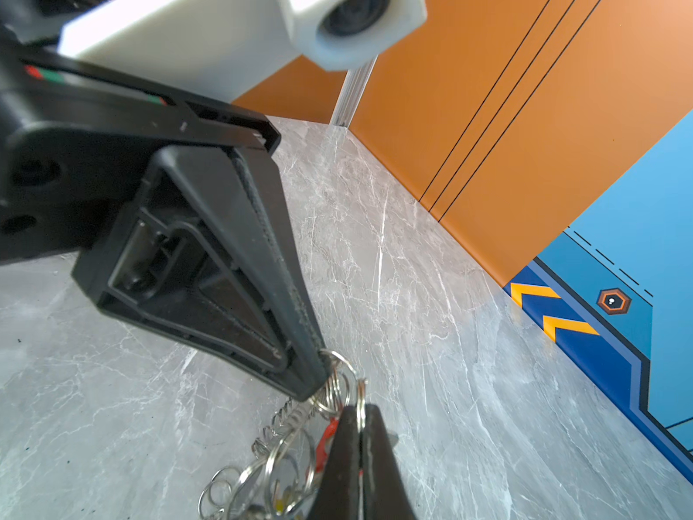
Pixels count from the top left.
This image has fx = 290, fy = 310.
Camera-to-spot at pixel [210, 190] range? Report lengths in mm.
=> The depth of the spot at pixel [210, 190] is 84 mm.
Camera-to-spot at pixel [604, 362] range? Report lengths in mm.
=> The depth of the spot at pixel [604, 362] is 520 mm.
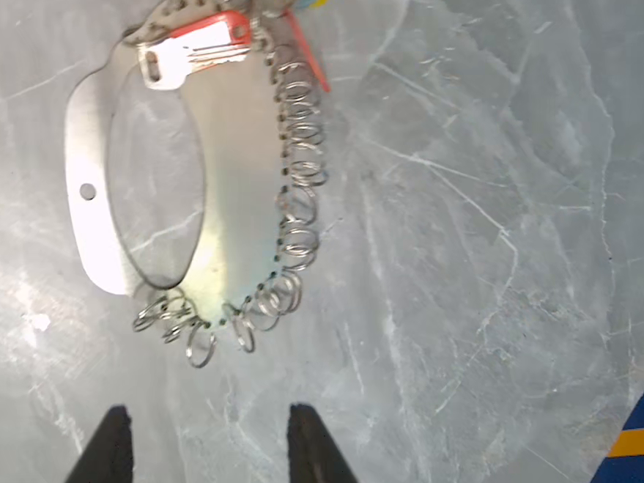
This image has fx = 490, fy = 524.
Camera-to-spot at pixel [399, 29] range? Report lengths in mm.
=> The depth of the spot at pixel [399, 29] is 285 mm.
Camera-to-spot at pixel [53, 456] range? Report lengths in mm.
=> The depth of the spot at pixel [53, 456] is 268 mm.
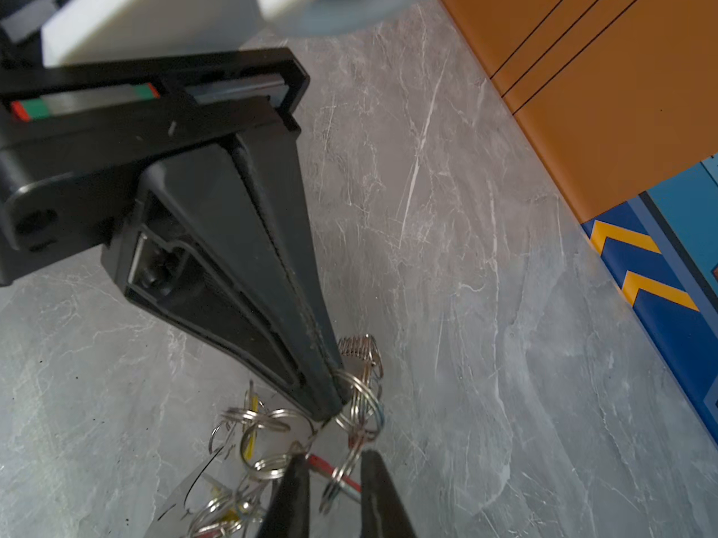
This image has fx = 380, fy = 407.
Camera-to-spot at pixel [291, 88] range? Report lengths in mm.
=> The depth of the spot at pixel [291, 88] is 132 mm.
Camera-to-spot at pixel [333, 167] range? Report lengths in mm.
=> The depth of the spot at pixel [333, 167] is 417 mm.
